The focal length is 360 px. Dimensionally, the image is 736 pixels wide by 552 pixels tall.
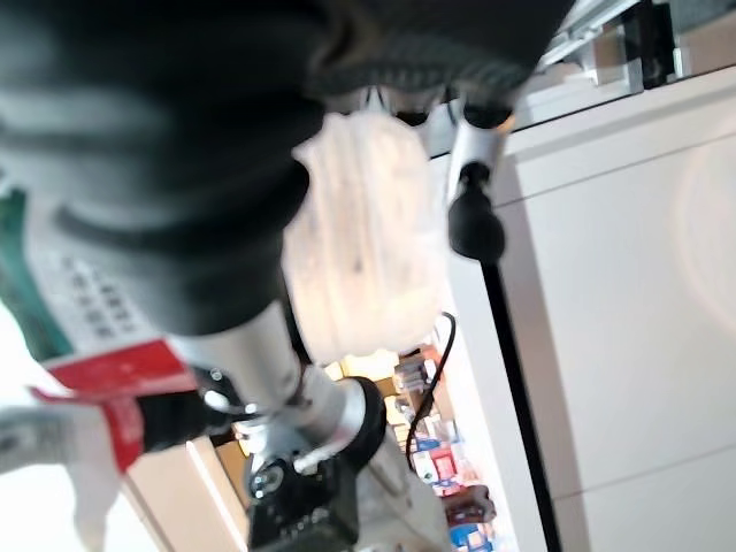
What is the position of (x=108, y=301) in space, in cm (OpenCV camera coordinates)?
(-6.1, 0.2, 9.1)

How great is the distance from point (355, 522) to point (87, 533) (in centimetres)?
9.6

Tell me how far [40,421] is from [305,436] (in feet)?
0.314

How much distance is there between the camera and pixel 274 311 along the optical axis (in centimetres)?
8.1

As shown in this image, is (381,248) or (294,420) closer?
(381,248)

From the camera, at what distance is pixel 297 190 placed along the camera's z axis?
65 mm

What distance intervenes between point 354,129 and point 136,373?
0.319 feet

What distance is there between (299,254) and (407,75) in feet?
0.220

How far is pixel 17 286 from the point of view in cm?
8.6

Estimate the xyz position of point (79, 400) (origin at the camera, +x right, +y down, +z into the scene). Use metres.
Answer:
(-0.086, 0.034, 0.115)

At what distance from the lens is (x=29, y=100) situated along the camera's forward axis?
1.69 inches

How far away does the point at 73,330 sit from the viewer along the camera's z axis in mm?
95

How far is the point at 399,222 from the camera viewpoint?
0.390 ft

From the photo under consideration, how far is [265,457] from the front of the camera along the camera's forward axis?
0.165 metres

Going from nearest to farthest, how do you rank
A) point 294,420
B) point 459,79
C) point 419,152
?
point 459,79 → point 419,152 → point 294,420

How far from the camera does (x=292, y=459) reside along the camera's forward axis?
0.160 metres

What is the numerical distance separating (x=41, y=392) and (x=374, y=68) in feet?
0.433

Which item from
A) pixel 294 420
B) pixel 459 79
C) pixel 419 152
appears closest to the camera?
pixel 459 79

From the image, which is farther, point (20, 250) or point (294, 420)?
point (294, 420)

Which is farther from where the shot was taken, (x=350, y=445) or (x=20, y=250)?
(x=350, y=445)

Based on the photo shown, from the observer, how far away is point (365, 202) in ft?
0.375

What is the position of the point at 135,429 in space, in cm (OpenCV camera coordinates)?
(-8.2, 5.1, 13.7)

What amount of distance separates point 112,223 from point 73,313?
52mm
